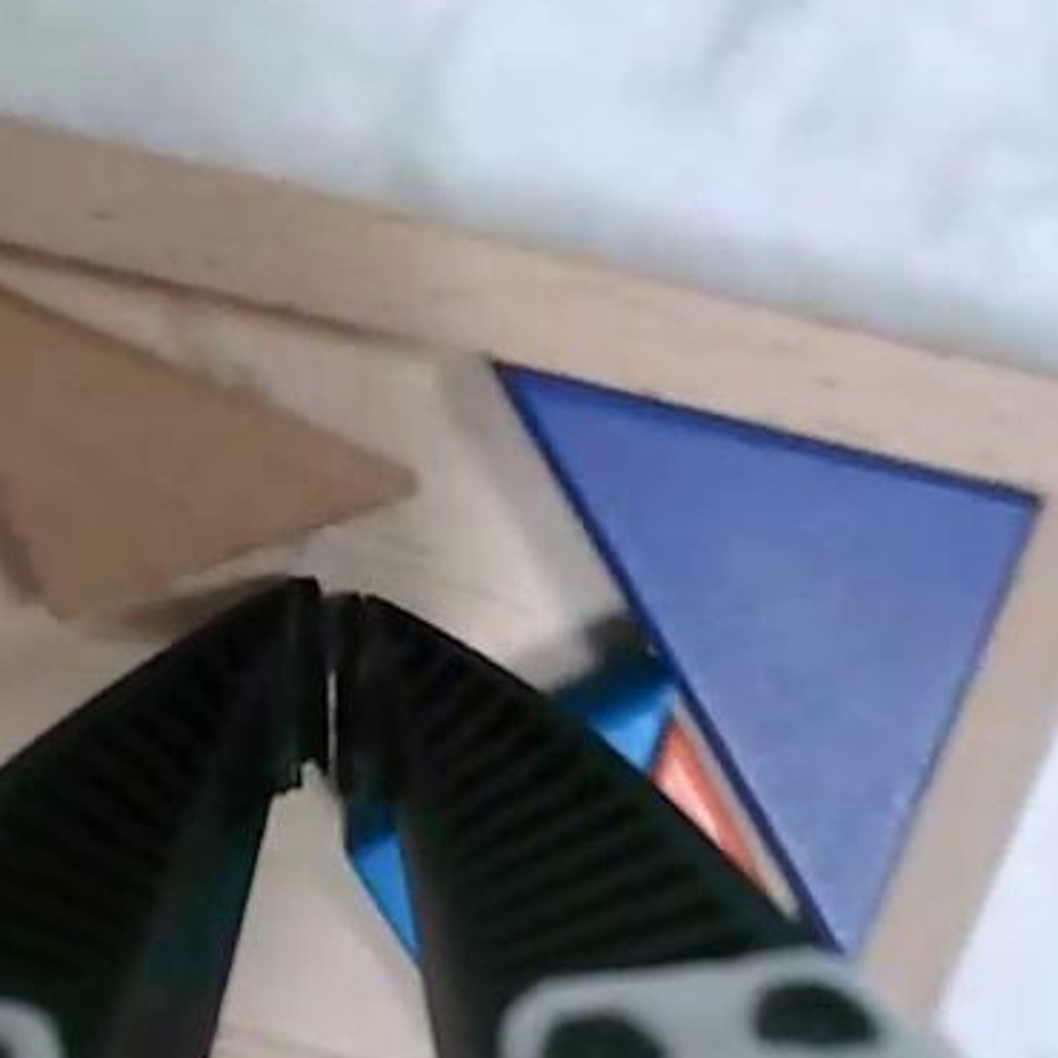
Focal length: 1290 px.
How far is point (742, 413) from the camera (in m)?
0.110
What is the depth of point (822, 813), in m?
0.119
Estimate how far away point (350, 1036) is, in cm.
13.1
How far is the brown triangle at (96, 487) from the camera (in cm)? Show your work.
Actual span ≈ 2.4 cm
Opposite edges: (44, 605), (157, 352)
Span in pixels = √((157 − 44)² + (605 − 352)²) = 277 px
Distance from the camera = focal length × actual span ÷ span in pixels = 1290 × 2.4 ÷ 277 = 11.2 cm
